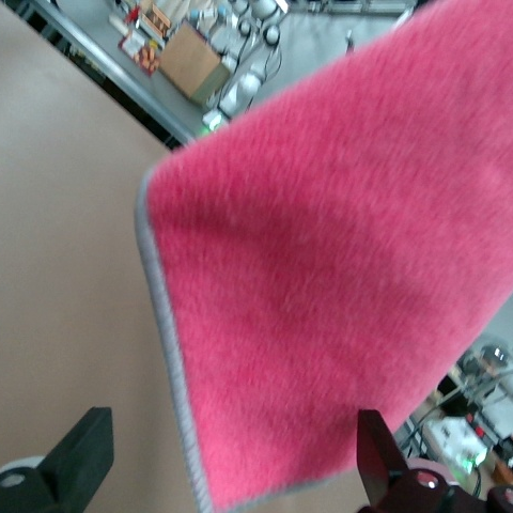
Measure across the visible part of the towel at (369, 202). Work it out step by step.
Real span ~ 10.7 cm
Opposite edges: (300, 82), (459, 356)
Span in the image = sqrt((459 - 300)**2 + (356 - 82)**2) = 317 px
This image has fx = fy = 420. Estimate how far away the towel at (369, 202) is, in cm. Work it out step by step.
Distance from the camera = focal length * real span / span in the image = 420 * 10.7 / 317 = 14.2 cm
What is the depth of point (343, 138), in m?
0.124
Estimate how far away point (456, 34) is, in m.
0.120
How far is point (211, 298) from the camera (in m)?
0.136
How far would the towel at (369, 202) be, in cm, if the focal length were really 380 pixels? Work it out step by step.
Distance from the camera = focal length * real span / span in the image = 380 * 10.7 / 317 = 12.8 cm
